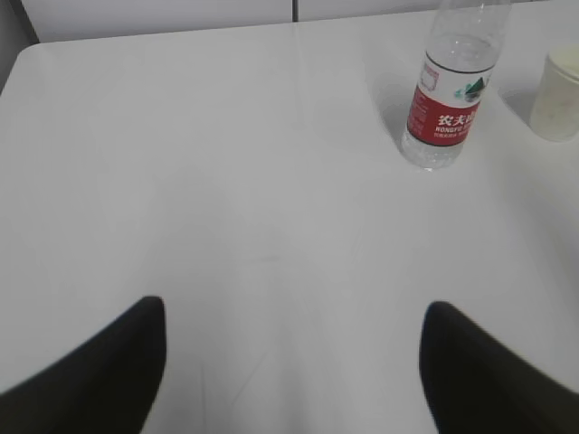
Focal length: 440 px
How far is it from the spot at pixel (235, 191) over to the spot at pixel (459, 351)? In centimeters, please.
About 34.3 cm, straight-line.

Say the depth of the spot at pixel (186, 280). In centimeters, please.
It's 36.0 cm away.

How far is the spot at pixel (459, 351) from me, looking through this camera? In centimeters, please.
Approximately 9.6 cm.

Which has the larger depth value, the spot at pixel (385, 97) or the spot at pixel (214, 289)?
My answer is the spot at pixel (385, 97).

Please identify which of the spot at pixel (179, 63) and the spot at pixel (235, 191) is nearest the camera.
The closer one is the spot at pixel (235, 191).

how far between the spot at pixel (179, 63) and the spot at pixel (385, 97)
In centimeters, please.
approx 26.6 cm

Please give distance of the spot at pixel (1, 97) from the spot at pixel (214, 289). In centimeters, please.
I'd say 38.5 cm.

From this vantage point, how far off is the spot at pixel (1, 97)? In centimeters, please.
Looks like 52.9 cm.

